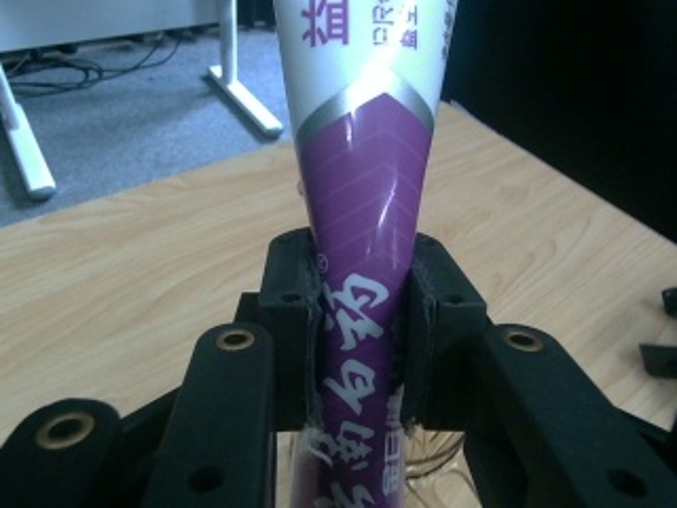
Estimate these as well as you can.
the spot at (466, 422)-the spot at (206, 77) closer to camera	the spot at (466, 422)
